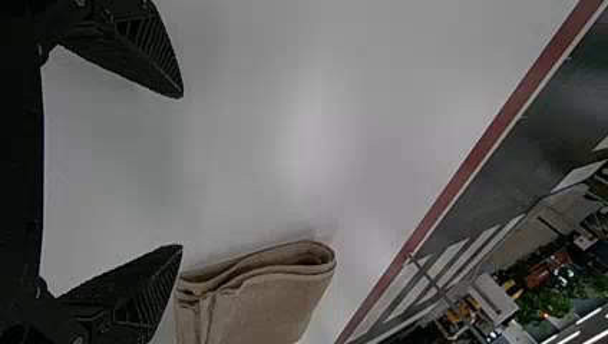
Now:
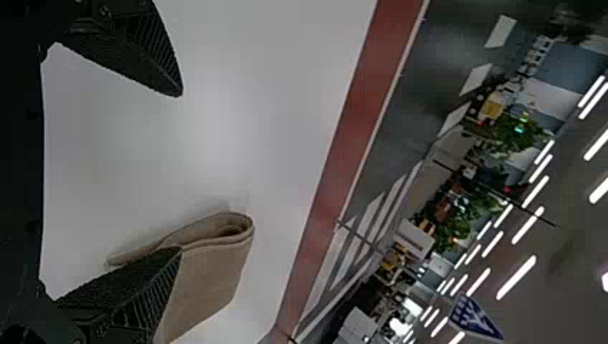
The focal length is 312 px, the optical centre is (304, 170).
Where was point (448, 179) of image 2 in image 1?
[551, 243]
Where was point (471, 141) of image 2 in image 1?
[595, 205]
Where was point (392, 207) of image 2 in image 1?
[474, 256]
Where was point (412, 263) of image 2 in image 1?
[483, 323]
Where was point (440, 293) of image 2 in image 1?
out of view
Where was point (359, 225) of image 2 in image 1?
[431, 266]
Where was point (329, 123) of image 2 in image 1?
[443, 176]
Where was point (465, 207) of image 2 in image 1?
[568, 280]
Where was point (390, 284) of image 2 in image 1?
[451, 338]
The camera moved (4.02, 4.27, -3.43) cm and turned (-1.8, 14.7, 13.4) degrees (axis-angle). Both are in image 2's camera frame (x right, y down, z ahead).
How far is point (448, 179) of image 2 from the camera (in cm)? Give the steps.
In image 1: (551, 243)
Lens distortion: small
With the camera's turn undone = (551, 243) rotated by (1.8, -14.7, -13.4) degrees = (448, 181)
Parallax in y = 181 - 179 = 2 px, too small to triangulate
Estimated depth ≈ 931.2 cm
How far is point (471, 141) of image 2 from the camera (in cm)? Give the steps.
In image 1: (595, 205)
Lens distortion: small
With the camera's turn undone = (595, 205) rotated by (1.8, -14.7, -13.4) degrees = (472, 142)
Parallax in x = 472 - 471 = 1 px, too small to triangulate
Estimated depth ≈ 874.4 cm
